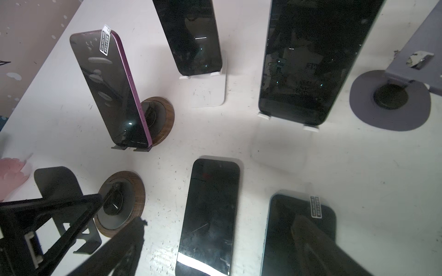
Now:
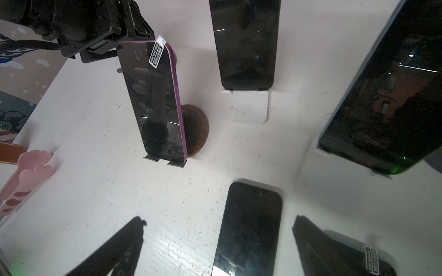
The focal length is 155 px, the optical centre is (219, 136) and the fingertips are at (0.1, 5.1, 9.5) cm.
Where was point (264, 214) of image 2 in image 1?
[224, 183]
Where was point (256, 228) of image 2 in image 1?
[218, 197]
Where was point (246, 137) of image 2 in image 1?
[208, 119]
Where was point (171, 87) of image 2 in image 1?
[123, 72]
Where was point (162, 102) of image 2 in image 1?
[119, 88]
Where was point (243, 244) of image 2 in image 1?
[206, 213]
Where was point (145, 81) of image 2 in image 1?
[100, 69]
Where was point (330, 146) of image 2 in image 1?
[267, 108]
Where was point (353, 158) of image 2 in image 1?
[288, 116]
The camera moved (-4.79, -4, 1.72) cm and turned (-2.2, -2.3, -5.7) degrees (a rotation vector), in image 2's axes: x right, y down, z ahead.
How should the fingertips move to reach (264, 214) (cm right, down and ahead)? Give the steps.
Same point in image 1: (224, 183)
Lens distortion: small
Corrected for the turn = (224, 183) rotated by (2.2, 2.3, 5.7) degrees = (226, 177)
Disparity in x = 226 - 264 = -38 px
Pixels from centre = 226 - 219 = 7 px
Depth = (focal length × move right - pixels from centre × move ahead) / disparity = (155 × (-4.79) - 7 × 1.72) / (-38) = (-742.45 - 12.04) / (-38) = -754.49 / (-38) = 19.9 cm
Right of the camera ≈ 5.7 cm
Down from the camera ≈ 9.3 cm
Offset = (right, down, depth) - fingertips = (5.7, 9.3, 19.9) - (0.1, 5.1, 9.5) = (5.6, 4.2, 10.4) cm
Would closing now pinch that exact spot? no
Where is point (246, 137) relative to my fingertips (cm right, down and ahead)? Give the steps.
Same point in image 1: (208, 119)
Lens distortion: small
Corrected for the turn = (208, 119) rotated by (2.2, 2.3, 5.7) degrees = (216, 112)
Disparity in x = 216 - 246 = -30 px
Pixels from centre = 216 - 219 = -3 px
Depth = (focal length × move right - pixels from centre × move ahead) / disparity = (155 × (-4.79) - (-3) × 1.72) / (-30) = (-742.45 - (-5.16)) / (-30) = -737.29 / (-30) = 24.6 cm
Right of the camera = (x - centre x) × depth / focal length = (246 - 219) × 24.6 / 155 = 4.3 cm
Down from the camera = (y - centre y) × depth / focal length = (137 - 136) × 24.6 / 155 = 0.2 cm
Offset = (right, down, depth) - fingertips = (4.3, 0.2, 24.6) - (0.1, 5.1, 9.5) = (4.2, -4.9, 15.1) cm
Would closing now pinch that exact spot? no
